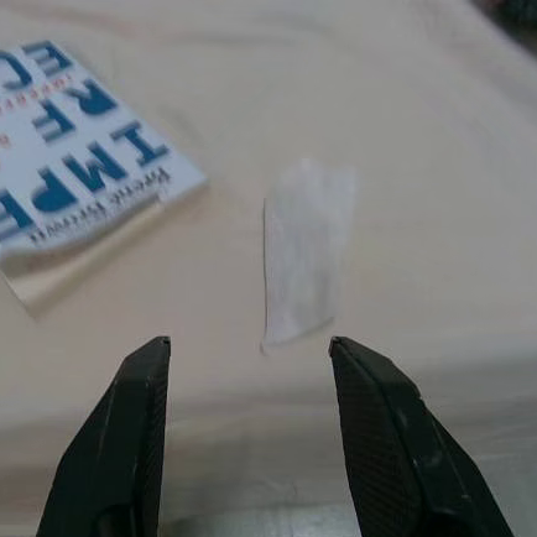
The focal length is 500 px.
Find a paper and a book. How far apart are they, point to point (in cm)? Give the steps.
Paper: pixel (306, 248), depth ~ 30.4 cm
Book: pixel (37, 162), depth ~ 32.9 cm
Offset in the image plane ~ 18.1 cm
Depth offset = 32.9 - 30.4 = 2.5 cm
Total distance = sqrt(offset in the image plane**2 + depth offset**2) = sqrt(18.1**2 + 2.5**2) = 18.3 cm
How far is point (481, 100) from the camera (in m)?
0.345
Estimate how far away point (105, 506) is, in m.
0.065
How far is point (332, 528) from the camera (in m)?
0.627
